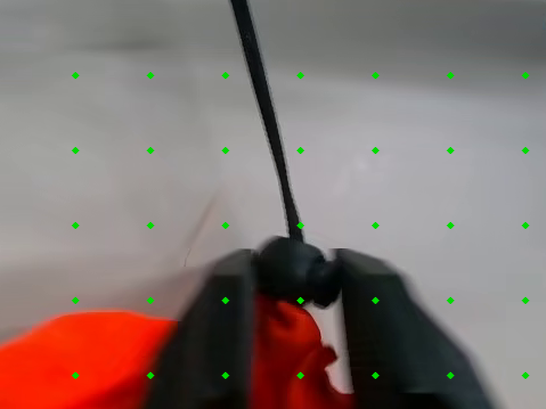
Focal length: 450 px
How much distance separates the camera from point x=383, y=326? Approximately 72 millimetres.
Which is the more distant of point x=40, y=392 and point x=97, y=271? I'd go with point x=97, y=271.
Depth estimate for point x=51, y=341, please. Approximately 83 millimetres.
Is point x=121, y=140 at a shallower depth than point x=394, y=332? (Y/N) N
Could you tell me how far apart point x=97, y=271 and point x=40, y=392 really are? Somewhere around 34 millimetres.
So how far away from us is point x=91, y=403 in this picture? That's 77 millimetres.
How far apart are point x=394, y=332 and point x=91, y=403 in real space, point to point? Just about 54 millimetres.
